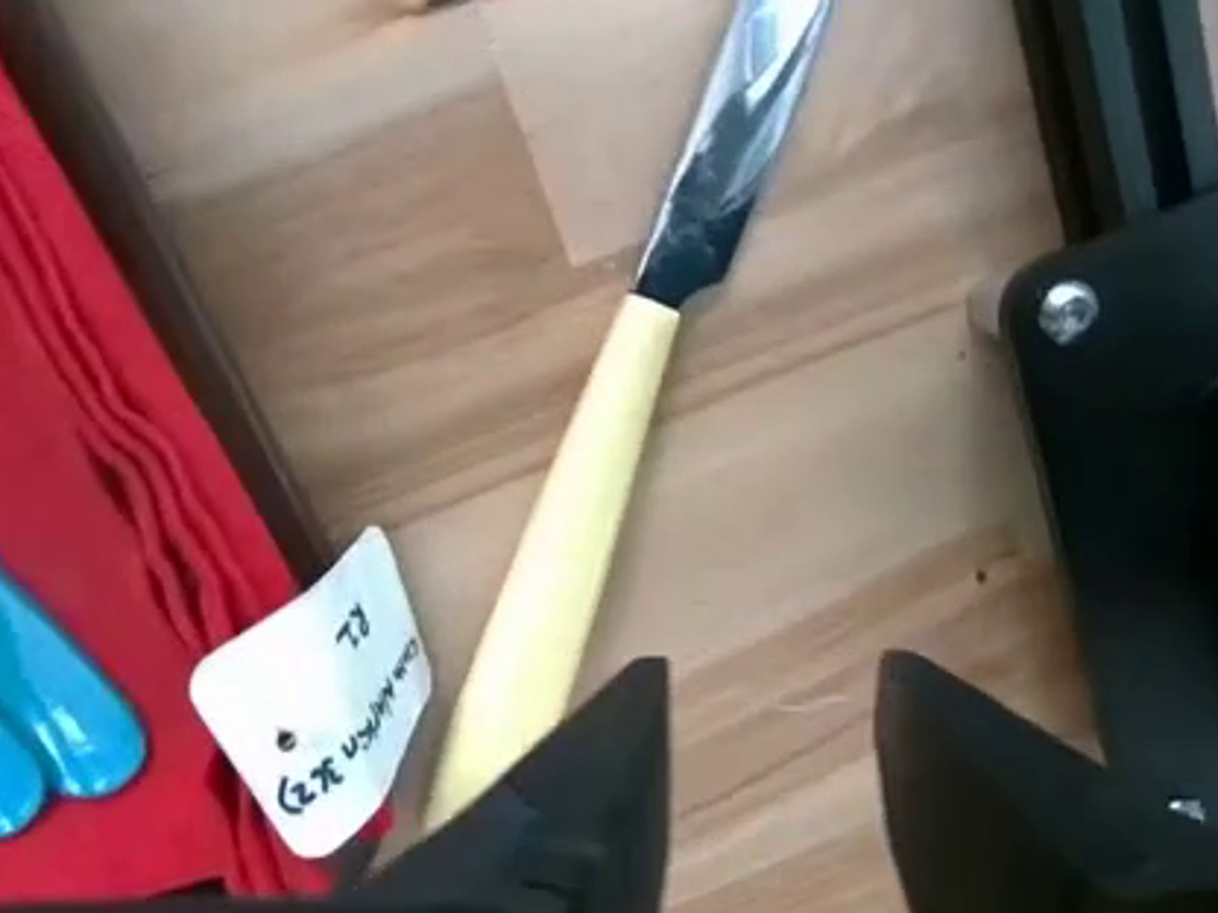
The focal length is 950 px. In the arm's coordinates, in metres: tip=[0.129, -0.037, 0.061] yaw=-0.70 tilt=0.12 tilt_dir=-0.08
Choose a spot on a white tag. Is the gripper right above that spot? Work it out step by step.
White tag: at (320, 718)
Spot straight below the gripper: (696, 521)
Offset right in the image ~ -0.060 m
Offset up in the image ~ -0.018 m
Image right, in the arm's axes = (cos(yaw), sin(yaw)) = (cos(-0.70), sin(-0.70)) = (0.765, -0.644)
Image up, in the arm's axes = (-sin(yaw), cos(yaw)) = (0.644, 0.765)
Move = offset right * image right + offset up * image up = -0.060 * (0.765, -0.644) + (-0.018) * (0.644, 0.765) = (-0.057, 0.025) m
New position = tip + move = (0.129, -0.037) + (-0.057, 0.025) = (0.072, -0.012) m
Length of the move = sqrt((-0.057)**2 + 0.025**2) = 0.062 m
Lined up (within 0.02 m)? 0.062 >= 0.02, so no
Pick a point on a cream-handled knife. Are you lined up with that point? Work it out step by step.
Cream-handled knife: at (575, 501)
Spot straight below the gripper: (696, 521)
Offset right in the image ~ -0.022 m
Offset up in the image ~ 0.006 m
Image right, in the arm's axes = (cos(yaw), sin(yaw)) = (cos(-0.70), sin(-0.70)) = (0.765, -0.644)
Image up, in the arm's axes = (-sin(yaw), cos(yaw)) = (0.644, 0.765)
Move = offset right * image right + offset up * image up = -0.022 * (0.765, -0.644) + 0.006 * (0.644, 0.765) = (-0.013, 0.019) m
New position = tip + move = (0.129, -0.037) + (-0.013, 0.019) = (0.116, -0.018) m
Length of the move = sqrt((-0.013)**2 + 0.019**2) = 0.023 m
Lined up (within 0.02 m)? 0.023 >= 0.02, so no
